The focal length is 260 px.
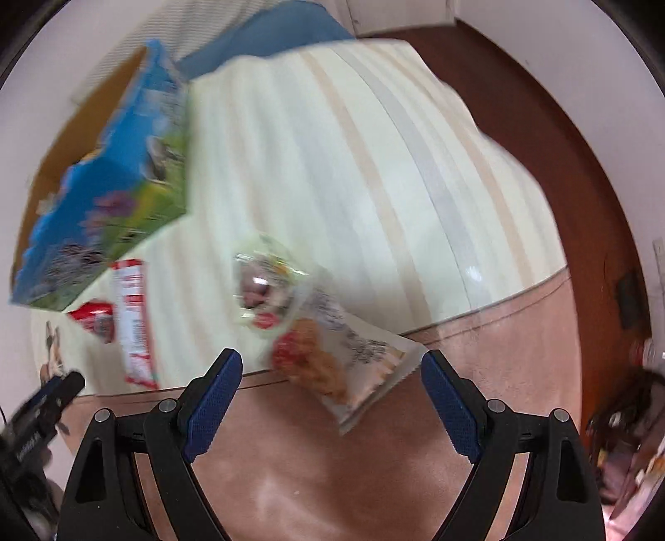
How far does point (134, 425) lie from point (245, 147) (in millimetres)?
234

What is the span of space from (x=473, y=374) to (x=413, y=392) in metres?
0.049

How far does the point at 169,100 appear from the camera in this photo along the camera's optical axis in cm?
17.5

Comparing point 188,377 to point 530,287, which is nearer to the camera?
point 530,287

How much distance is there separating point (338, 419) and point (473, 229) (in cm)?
17.4

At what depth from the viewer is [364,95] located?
0.641 ft

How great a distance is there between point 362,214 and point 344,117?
97 mm

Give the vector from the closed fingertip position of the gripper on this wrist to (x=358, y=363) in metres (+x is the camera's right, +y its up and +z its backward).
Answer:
(0.018, -0.020, -0.042)

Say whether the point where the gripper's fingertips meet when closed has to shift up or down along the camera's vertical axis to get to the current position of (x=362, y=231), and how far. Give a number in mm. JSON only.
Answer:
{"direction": "up", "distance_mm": 73}

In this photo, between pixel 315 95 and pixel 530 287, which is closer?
pixel 530 287

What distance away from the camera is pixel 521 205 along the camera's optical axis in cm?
16.5

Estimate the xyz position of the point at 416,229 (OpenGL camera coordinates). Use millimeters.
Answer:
(61, 38, -173)

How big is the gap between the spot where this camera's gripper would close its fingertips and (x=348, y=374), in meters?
0.052

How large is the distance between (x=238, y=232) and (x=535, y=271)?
0.816ft

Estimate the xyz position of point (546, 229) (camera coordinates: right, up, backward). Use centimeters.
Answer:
(19.0, 4.6, -16.1)

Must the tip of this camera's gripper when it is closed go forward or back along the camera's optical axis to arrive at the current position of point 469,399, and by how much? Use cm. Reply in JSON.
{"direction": "back", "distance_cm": 5.6}

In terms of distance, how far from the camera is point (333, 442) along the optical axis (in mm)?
179

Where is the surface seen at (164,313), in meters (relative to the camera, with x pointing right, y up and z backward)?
(-0.159, -0.031, -0.208)

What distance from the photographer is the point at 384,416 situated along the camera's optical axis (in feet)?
0.571

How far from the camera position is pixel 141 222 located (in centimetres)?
17.7

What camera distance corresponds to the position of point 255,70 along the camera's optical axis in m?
0.236

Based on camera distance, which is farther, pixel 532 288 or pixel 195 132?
pixel 195 132

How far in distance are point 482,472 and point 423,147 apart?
212 mm

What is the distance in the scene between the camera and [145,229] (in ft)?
0.615

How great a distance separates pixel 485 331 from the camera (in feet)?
0.538
